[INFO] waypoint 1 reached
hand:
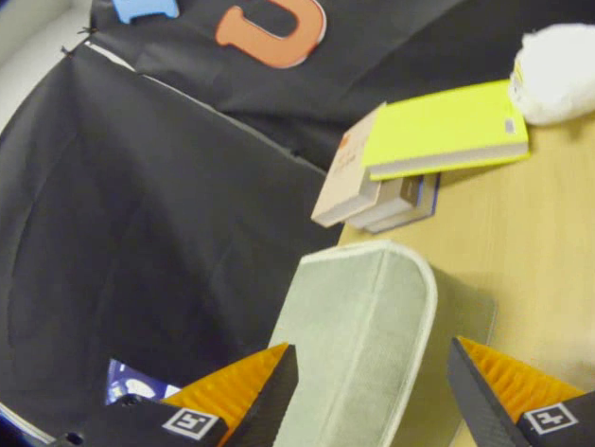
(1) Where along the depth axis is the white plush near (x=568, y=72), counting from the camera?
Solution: Approximately 7.9 in.
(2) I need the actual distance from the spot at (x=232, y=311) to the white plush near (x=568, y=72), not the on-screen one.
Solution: Approximately 41.3 in.
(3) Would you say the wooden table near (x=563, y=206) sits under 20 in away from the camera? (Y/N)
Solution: Y.
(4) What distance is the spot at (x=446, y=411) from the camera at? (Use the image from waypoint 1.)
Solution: Approximately 8.4 in.
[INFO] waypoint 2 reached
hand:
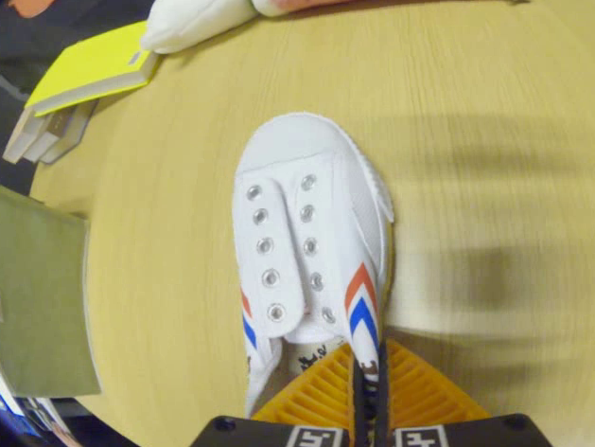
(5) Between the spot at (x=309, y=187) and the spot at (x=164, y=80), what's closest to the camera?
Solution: The spot at (x=309, y=187).
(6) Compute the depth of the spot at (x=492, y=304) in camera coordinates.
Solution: Approximately 5.2 in.
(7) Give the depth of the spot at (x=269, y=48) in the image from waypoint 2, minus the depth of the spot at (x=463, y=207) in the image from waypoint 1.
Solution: -5.1 in.
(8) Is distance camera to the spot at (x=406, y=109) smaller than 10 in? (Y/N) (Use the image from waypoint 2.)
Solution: Y.
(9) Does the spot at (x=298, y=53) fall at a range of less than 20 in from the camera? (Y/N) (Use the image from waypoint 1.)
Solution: N.
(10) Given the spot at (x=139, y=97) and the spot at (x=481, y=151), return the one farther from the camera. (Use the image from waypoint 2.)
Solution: The spot at (x=139, y=97).
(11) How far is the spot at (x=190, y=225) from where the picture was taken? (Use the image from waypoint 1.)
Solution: Approximately 36.8 in.
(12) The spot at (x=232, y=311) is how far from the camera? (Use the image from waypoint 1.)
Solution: Approximately 37.2 in.
